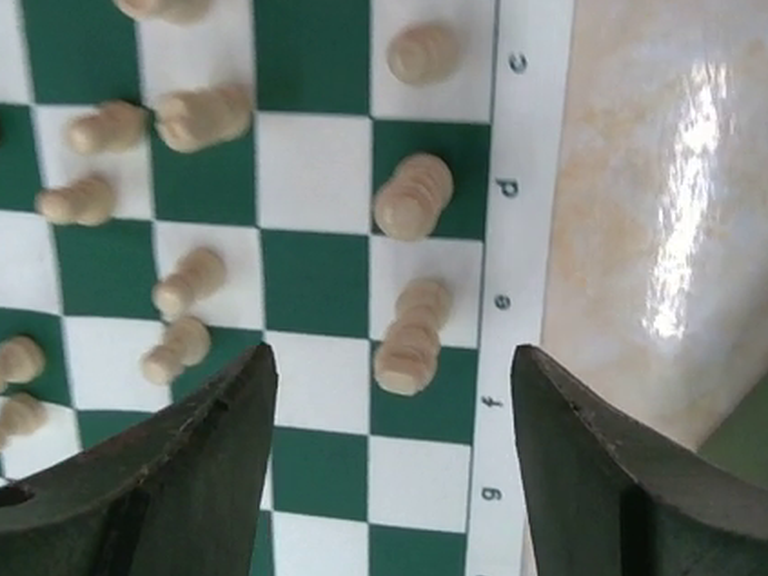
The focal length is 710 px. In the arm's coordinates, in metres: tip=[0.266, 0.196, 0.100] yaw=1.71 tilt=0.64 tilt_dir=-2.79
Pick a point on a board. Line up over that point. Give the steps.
Board: at (394, 507)
Where the gripper would land: (438, 262)
Error right in the picture ≈ -0.015 m
Error up in the picture ≈ -0.096 m
Picture right, in the arm's axes = (cos(yaw), sin(yaw)) = (cos(1.71), sin(1.71)) = (-0.139, 0.990)
Picture up, in the arm's axes = (-sin(yaw), cos(yaw)) = (-0.990, -0.139)
Move = error right * picture right + error up * picture up = -0.015 * (-0.139, 0.990) + (-0.096) * (-0.990, -0.139) = (0.097, -0.002) m
Target = tip + move = (0.266, 0.196) + (0.097, -0.002) = (0.363, 0.194) m
Distance to move = sqrt(0.097^2 + (-0.002)^2) = 0.097 m
Lined up to begin with (within 0.02 m)? 0.097 >= 0.02, so no
